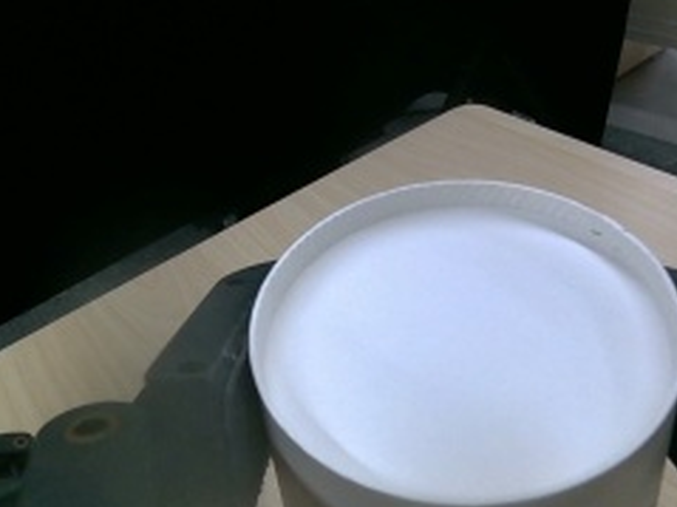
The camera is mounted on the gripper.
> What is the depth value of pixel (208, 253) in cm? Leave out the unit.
49.2
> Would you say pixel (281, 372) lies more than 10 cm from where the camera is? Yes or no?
no
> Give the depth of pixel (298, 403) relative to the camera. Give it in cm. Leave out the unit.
7.5
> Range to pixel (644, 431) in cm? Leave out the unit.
6.4
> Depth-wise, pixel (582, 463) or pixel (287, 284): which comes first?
pixel (582, 463)
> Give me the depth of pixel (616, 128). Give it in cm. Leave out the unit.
185.6
